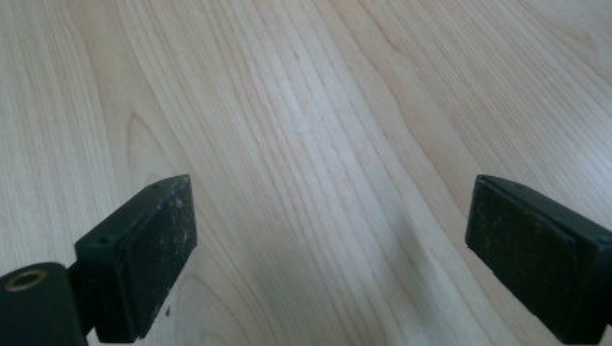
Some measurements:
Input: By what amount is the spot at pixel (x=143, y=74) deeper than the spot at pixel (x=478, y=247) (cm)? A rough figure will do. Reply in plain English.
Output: The spot at pixel (x=143, y=74) sits deeper in the scene than the spot at pixel (x=478, y=247), by 6 cm.
